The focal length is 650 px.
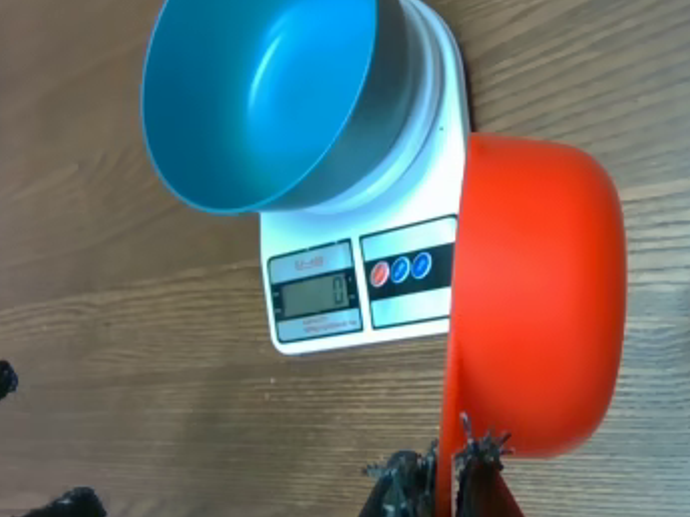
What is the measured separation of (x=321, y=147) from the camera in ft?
1.292

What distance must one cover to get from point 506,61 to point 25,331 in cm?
49.4

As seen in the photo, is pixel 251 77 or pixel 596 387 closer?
pixel 596 387

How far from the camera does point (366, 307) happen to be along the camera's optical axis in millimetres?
386

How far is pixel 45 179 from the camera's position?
0.654 meters

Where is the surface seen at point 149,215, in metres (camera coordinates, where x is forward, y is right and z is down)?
(0.550, -0.151, -0.035)

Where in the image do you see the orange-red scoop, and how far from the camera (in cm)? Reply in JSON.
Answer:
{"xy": [536, 293], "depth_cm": 9.8}

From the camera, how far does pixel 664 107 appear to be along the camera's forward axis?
1.008 ft

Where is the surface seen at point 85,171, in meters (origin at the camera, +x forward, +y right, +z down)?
(0.614, -0.222, -0.077)

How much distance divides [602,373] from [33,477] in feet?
1.970

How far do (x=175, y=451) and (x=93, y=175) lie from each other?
0.258 metres

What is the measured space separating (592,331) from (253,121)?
1.169ft

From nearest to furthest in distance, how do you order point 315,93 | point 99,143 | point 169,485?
point 315,93
point 169,485
point 99,143

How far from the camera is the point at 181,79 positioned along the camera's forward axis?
1.336 feet

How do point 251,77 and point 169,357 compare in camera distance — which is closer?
point 251,77

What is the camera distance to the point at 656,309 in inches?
11.71

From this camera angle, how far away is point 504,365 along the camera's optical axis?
0.326ft

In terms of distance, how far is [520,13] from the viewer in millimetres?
366
